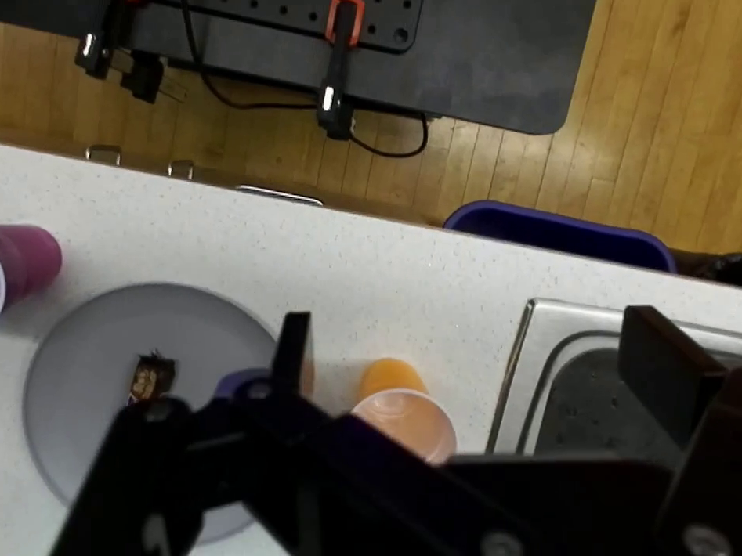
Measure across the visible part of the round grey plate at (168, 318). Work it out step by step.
Actual size ≈ 23.4 cm
Opposite edges: (27, 438), (225, 300)
Size in pixels = √((225 - 27)² + (438 - 300)²) = 241 px
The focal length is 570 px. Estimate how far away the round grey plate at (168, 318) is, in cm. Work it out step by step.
Distance from the camera = focal length · actual size / size in pixels = 570 · 23.4 / 241 = 55.3 cm
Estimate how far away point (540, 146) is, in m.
1.361
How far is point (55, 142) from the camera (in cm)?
135.0
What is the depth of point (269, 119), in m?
1.341
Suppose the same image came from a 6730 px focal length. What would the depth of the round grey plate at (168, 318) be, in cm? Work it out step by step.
Distance from the camera = focal length · actual size / size in pixels = 6730 · 23.4 / 241 = 653.5 cm
